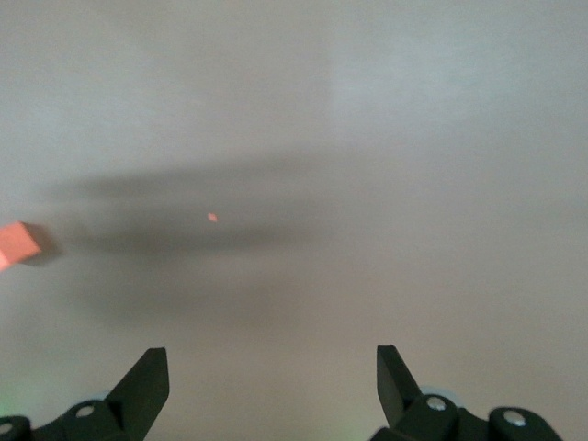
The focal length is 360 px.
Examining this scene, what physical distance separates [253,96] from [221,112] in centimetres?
5.3

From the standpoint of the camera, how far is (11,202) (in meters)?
0.607

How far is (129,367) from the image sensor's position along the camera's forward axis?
2.218ft

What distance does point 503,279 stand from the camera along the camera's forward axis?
20.69 inches

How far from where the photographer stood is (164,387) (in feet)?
0.484

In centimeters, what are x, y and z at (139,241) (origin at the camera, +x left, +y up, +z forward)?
(26.5, -3.2, 59.7)

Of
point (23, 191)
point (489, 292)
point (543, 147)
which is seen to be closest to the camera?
point (543, 147)

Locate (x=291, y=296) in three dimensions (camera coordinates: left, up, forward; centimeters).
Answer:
(0.8, -12.2, 58.4)

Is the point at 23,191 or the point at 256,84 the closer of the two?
the point at 256,84

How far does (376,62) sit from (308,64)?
91mm

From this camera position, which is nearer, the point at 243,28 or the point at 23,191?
the point at 243,28

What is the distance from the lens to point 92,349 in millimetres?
677

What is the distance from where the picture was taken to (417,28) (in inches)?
17.75

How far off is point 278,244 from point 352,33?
0.317 m

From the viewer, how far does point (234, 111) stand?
1.688ft

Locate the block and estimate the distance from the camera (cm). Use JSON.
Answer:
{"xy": [16, 243], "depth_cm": 60.7}

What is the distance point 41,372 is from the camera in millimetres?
712

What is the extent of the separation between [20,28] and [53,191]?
0.246m
